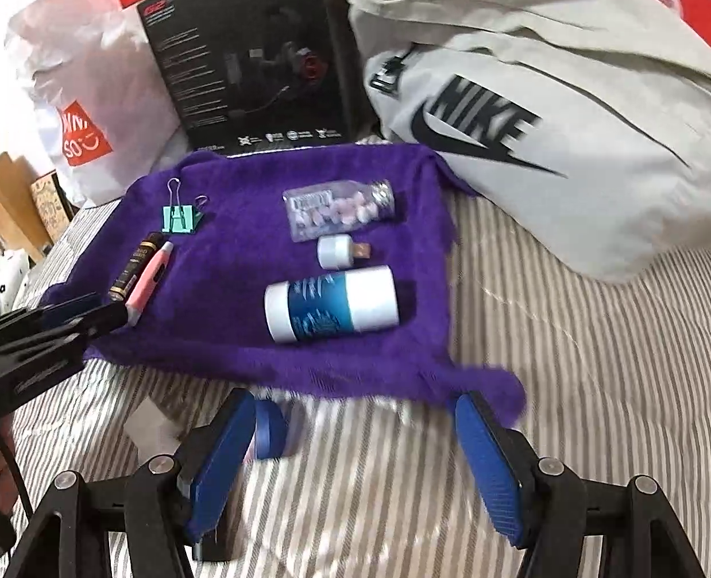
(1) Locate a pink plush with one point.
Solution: not visible
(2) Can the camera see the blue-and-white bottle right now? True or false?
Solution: true
